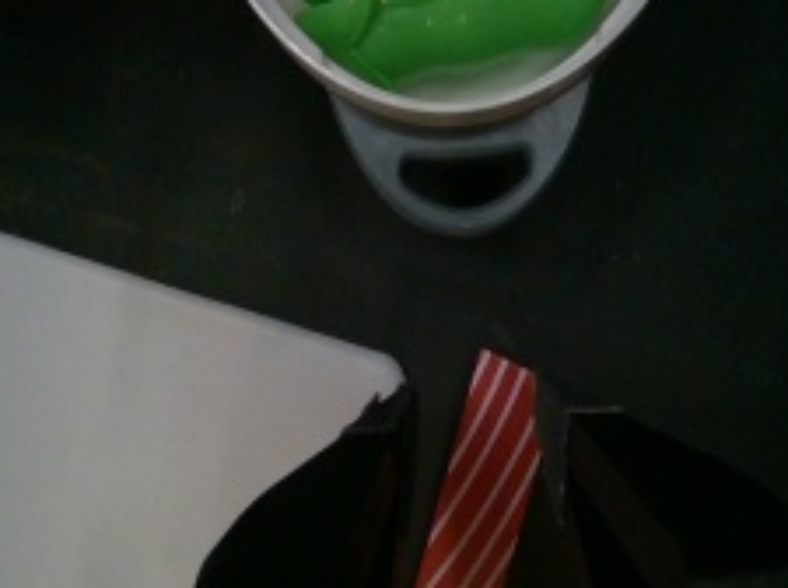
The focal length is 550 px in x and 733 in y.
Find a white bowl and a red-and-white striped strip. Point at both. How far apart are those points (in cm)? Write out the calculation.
White bowl: at (450, 145), depth ≈ 12.1 cm
Red-and-white striped strip: at (467, 540), depth ≈ 16.3 cm
Gap in the image plane ≈ 7.7 cm
Depth gap = 16.3 - 12.1 = 4.2 cm
Distance = √(gap in the image plane² + depth gap²) = √(7.7² + 4.2²) = 8.8 cm
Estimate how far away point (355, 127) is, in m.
0.122
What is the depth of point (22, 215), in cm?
17.6
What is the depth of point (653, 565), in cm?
7.9
